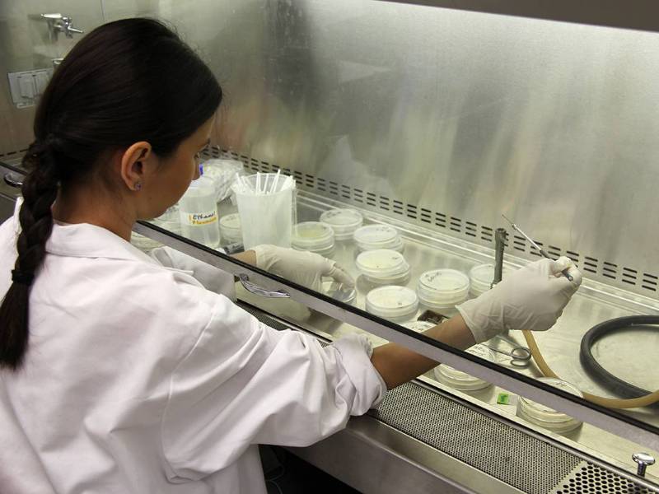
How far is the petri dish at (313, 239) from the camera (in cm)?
154.2
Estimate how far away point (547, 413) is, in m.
1.311
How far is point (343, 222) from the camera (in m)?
1.668
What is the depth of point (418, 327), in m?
1.261
